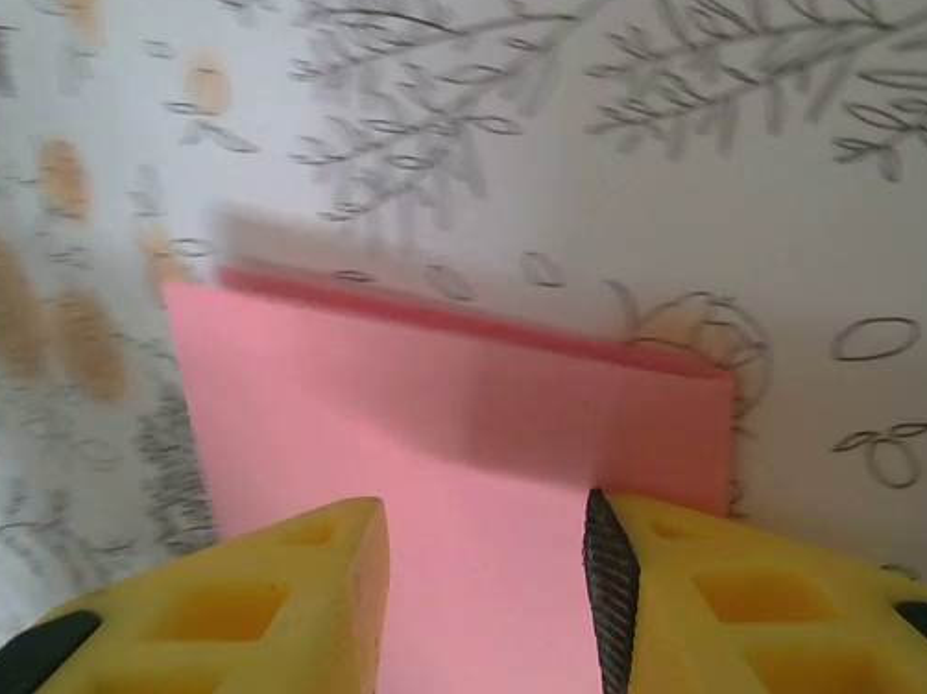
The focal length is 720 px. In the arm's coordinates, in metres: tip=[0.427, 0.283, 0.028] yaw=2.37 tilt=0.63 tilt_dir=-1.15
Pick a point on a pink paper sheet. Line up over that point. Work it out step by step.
Pink paper sheet: at (327, 392)
Where the gripper would land: (536, 487)
Offset right in the picture ~ -0.041 m
Offset up in the picture ~ 0.005 m
Picture right, in the arm's axes = (cos(yaw), sin(yaw)) = (cos(2.37), sin(2.37)) = (-0.717, 0.697)
Picture up, in the arm's axes = (-sin(yaw), cos(yaw)) = (-0.697, -0.717)
Move = offset right * picture right + offset up * picture up = -0.041 * (-0.717, 0.697) + 0.005 * (-0.697, -0.717) = (0.026, -0.032) m
New position = tip + move = (0.427, 0.283) + (0.026, -0.032) = (0.453, 0.251) m
Distance to move = sqrt(0.026**2 + (-0.032)**2) = 0.041 m
Lined up already (within 0.02 m)? 0.041 >= 0.02, so no
